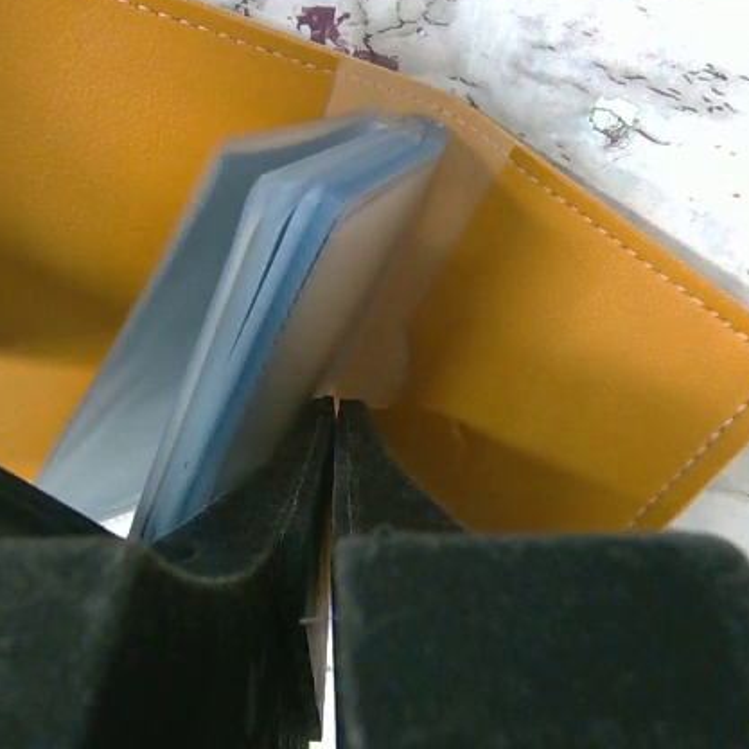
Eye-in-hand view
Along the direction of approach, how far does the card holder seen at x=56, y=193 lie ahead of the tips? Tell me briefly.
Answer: Roughly 0.4 in ahead of the tips.
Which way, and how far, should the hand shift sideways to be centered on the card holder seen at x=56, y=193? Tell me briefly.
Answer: It's 1.8 in left.
